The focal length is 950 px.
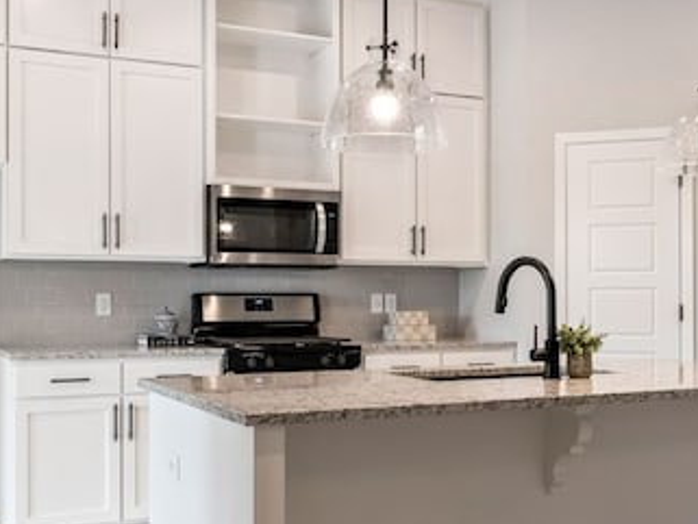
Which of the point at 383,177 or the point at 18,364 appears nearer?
the point at 18,364

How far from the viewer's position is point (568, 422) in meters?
2.70

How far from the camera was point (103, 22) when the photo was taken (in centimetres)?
457

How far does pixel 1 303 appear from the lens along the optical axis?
15.4 ft

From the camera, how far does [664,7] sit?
16.2ft

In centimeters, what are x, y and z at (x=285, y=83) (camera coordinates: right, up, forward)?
(-35, 98, 525)

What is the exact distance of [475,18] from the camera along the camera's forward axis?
542 cm

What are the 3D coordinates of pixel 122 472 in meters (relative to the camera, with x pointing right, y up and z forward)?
(-1.03, -0.96, 4.34)

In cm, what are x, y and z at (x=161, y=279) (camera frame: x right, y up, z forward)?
(-98, -9, 499)

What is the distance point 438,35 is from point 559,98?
780 millimetres

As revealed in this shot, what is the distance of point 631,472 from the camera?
114 inches

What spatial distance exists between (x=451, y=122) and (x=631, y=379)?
9.09ft

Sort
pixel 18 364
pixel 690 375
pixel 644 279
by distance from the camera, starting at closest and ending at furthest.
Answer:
pixel 690 375 < pixel 18 364 < pixel 644 279

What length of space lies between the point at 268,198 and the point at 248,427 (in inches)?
110

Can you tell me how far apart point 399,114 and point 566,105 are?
2.53 m

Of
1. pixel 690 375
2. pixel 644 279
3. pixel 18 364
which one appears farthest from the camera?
pixel 644 279

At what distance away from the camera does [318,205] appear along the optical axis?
492cm

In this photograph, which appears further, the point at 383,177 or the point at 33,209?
the point at 383,177

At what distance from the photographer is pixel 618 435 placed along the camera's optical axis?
2880mm

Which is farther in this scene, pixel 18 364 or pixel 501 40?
pixel 501 40

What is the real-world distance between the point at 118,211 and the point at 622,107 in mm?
2644

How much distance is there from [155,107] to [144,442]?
5.29 feet

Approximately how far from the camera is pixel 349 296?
5418mm
